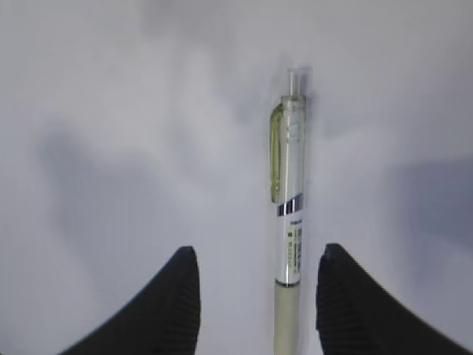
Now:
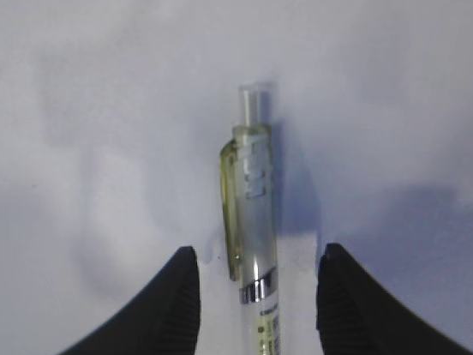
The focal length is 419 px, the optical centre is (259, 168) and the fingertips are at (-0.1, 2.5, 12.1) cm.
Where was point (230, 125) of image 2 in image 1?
[280, 94]
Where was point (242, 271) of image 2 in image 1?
[280, 195]
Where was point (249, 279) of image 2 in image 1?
[284, 200]
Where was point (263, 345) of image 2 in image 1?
[291, 246]
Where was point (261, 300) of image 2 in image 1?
[292, 214]
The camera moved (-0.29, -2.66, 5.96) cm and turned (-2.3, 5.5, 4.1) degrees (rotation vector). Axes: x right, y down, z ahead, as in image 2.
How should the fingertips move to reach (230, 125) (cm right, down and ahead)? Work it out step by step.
In image 1: (280, 94)
Lens distortion: small
With the camera's turn undone = (280, 94) rotated by (2.3, -5.5, -4.1) degrees = (234, 77)
Disparity in y = 77 - 125 = -48 px
Pixels from centre = 77 - 168 = -91 px
Depth = (focal length · move down - pixels from centre · move ahead) / disparity = (419 · (-2.66) - (-91) · 5.96) / (-48) = (-1114.54 - (-542.36)) / (-48) = -572.18 / (-48) = 11.9 cm
Right of the camera = (x - centre x) · depth / focal length = (230 - 259) · 11.9 / 419 = -0.8 cm
Down from the camera = (y - centre y) · depth / focal length = (125 - 168) · 11.9 / 419 = -1.2 cm
From the fingertips = (right, down, depth) - fingertips = (-0.8, -1.2, 11.9) - (-0.1, 2.5, 12.1) = (-0.7, -3.7, -0.2) cm
Between the fingers? no
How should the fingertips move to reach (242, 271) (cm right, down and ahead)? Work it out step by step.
In image 1: (280, 195)
Lens distortion: small
With the camera's turn undone = (280, 195) rotated by (2.3, -5.5, -4.1) degrees = (241, 178)
Disparity in y = 178 - 271 = -93 px
Pixels from centre = 178 - 168 = 10 px
Depth = (focal length · move down - pixels from centre · move ahead) / disparity = (419 · (-2.66) - 10 · 5.96) / (-93) = (-1114.54 - 59.6) / (-93) = -1174.14 / (-93) = 12.6 cm
Right of the camera = (x - centre x) · depth / focal length = (242 - 259) · 12.6 / 419 = -0.5 cm
Down from the camera = (y - centre y) · depth / focal length = (271 - 168) · 12.6 / 419 = 3.1 cm
From the fingertips = (right, down, depth) - fingertips = (-0.5, 3.1, 12.6) - (-0.1, 2.5, 12.1) = (-0.4, 0.6, 0.5) cm
Between the fingers? yes
